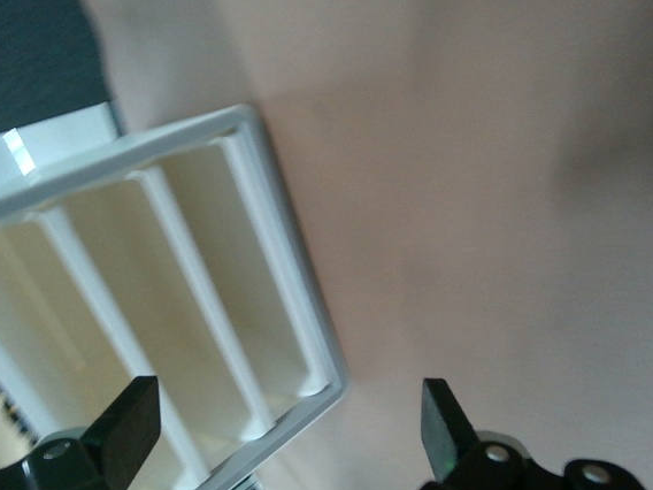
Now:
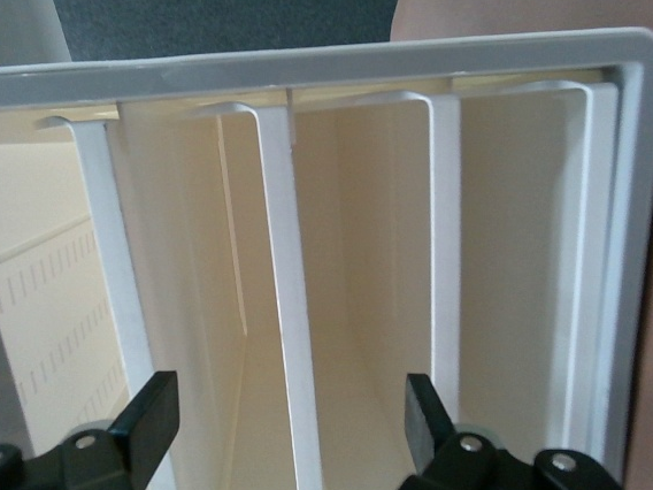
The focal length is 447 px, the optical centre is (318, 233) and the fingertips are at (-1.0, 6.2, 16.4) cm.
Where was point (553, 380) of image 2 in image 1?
[288, 313]
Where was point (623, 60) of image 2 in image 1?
[237, 122]
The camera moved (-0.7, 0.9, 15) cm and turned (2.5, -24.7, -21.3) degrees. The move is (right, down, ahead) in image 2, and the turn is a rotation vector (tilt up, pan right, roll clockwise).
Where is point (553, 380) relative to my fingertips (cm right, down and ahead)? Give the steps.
Match in image 1: (288, 313)
Lens distortion: small
Without the rotation = (288, 313) rotated by (-2.5, 24.7, 21.3) degrees = (450, 358)
Parallax in x = 450 - 553 = -103 px
Pixels from centre = 450 - 318 = 132 px
Depth = (focal length · move right - pixels from centre · move ahead) / parallax = (447 · (-0.7) - 132 · 15) / (-103) = (-312.9 - 1980) / (-103) = -2292.9 / (-103) = 22.3 cm
Right of the camera = (x - centre x) · depth / focal length = (553 - 318) · 22.3 / 447 = 11.7 cm
Down from the camera = (y - centre y) · depth / focal length = (380 - 233) · 22.3 / 447 = 7.3 cm
From the fingertips = (right, down, depth) - fingertips = (11.7, 7.3, 22.3) - (-1.0, 6.2, 16.4) = (12.7, 1.1, 5.9) cm
Would the fingertips close on that exact spot? no
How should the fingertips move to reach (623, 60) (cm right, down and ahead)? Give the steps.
Match in image 1: (237, 122)
Lens distortion: small
Without the rotation = (237, 122) rotated by (-2.5, 24.7, 21.3) degrees = (473, 153)
Parallax in x = 473 - 623 = -150 px
Pixels from centre = 473 - 318 = 155 px
Depth = (focal length · move right - pixels from centre · move ahead) / parallax = (447 · (-0.7) - 155 · 15) / (-150) = (-312.9 - 2325) / (-150) = -2637.9 / (-150) = 17.6 cm
Right of the camera ≈ 12.2 cm
Down from the camera ≈ -6.9 cm
From the fingertips = (right, down, depth) - fingertips = (12.2, -6.9, 17.6) - (-1.0, 6.2, 16.4) = (13.2, -13.1, 1.2) cm
Would the fingertips close on that exact spot? no
